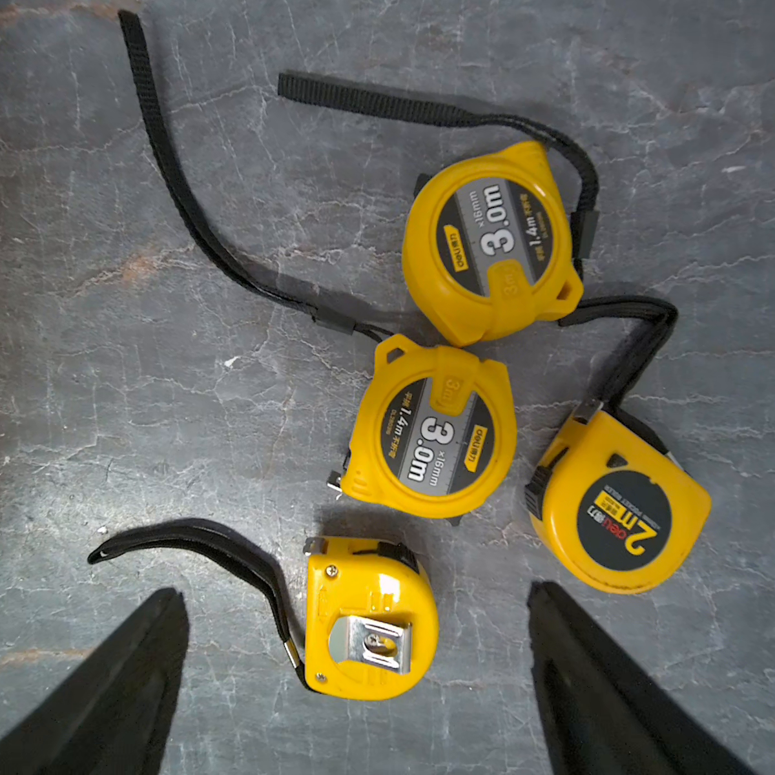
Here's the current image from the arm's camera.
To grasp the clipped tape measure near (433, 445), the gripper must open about 5.8 cm.
